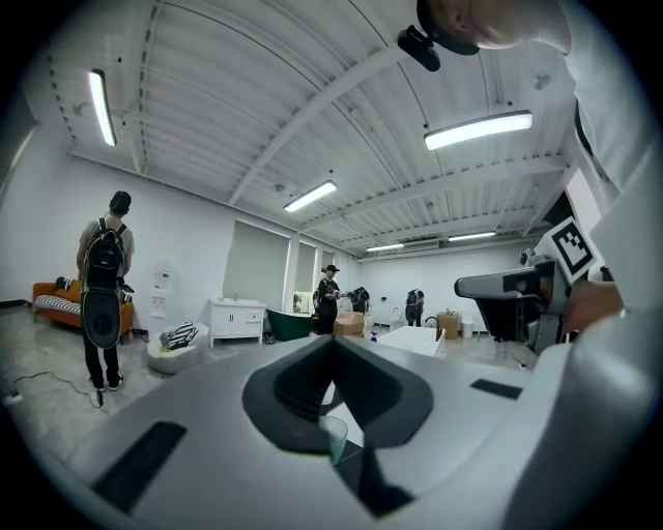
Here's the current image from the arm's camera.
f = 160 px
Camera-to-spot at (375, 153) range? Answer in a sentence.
It's 177 centimetres away.
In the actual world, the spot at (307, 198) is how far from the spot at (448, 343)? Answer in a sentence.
It's about 436 centimetres.
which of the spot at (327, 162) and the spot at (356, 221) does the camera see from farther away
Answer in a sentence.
The spot at (356, 221), it's more distant.
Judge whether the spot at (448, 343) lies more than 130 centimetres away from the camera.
yep
